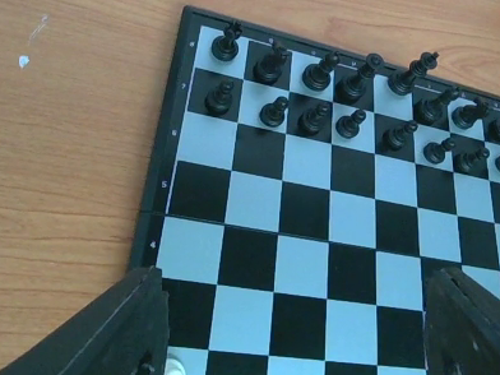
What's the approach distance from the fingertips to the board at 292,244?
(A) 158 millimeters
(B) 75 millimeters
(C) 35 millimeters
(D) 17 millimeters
A
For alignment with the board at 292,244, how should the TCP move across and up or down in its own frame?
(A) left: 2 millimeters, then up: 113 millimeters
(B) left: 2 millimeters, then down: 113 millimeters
B
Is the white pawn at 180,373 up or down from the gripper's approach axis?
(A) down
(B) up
A
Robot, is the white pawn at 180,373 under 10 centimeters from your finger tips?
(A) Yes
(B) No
B
